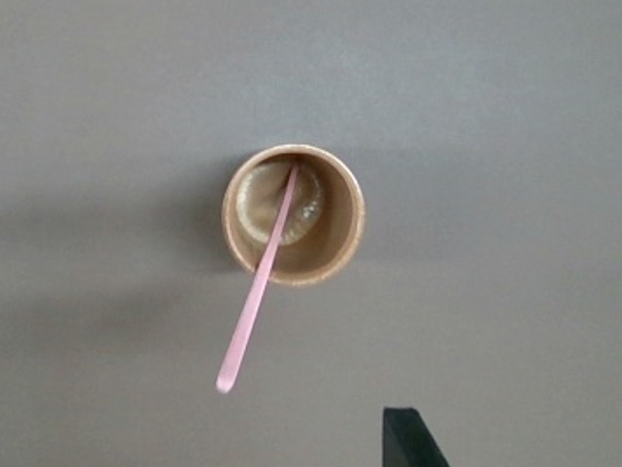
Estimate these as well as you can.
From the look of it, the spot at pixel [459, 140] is 51.6 centimetres from the camera.
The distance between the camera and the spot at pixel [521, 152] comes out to 52.3 centimetres.
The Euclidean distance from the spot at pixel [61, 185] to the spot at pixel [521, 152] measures 34.6 centimetres.
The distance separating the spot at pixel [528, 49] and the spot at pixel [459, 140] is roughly 8.5 centimetres.
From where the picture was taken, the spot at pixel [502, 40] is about 51.1 centimetres away.
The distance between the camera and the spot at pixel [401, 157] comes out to 51.3 centimetres.
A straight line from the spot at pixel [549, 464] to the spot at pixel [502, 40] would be 32.5 centimetres long.
